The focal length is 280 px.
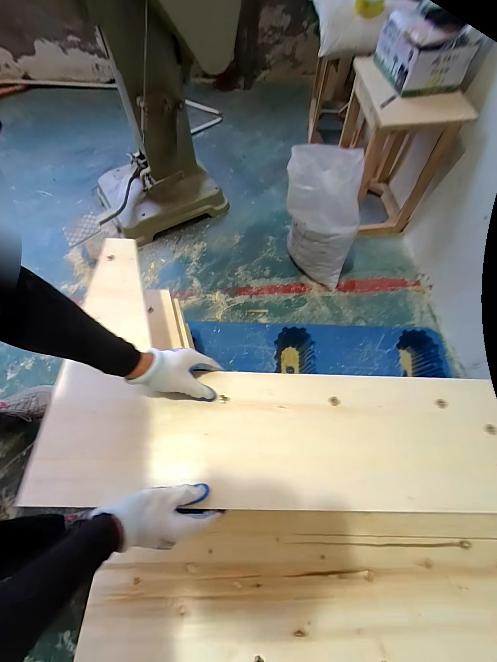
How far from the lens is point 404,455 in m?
0.467

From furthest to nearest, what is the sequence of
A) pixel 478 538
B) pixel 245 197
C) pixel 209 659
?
pixel 245 197 > pixel 478 538 > pixel 209 659

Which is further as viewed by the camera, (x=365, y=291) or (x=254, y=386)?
(x=365, y=291)

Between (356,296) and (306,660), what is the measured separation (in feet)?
3.582

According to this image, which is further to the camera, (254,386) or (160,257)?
(160,257)

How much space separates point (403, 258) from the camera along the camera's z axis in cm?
128.0

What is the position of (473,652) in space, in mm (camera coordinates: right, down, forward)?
(363, 519, 431)

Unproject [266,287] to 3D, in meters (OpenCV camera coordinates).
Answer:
(0.080, -0.190, 1.211)

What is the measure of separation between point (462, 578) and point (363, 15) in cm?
174.1

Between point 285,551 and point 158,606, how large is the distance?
0.782ft

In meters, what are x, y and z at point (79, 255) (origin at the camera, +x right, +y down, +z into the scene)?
(-0.760, -0.336, 1.242)

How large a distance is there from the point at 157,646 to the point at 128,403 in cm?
39.9

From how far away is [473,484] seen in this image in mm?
448

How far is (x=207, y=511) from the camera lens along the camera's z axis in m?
0.406

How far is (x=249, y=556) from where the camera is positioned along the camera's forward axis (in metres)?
0.500

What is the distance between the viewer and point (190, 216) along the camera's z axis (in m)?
1.348

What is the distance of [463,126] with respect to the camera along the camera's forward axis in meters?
0.951

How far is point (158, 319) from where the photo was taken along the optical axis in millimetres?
712

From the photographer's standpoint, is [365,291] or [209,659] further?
[365,291]

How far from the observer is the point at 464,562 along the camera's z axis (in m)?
0.495

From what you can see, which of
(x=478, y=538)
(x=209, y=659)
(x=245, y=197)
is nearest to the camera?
(x=209, y=659)

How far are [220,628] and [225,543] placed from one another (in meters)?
0.117

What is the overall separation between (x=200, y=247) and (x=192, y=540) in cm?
114.2
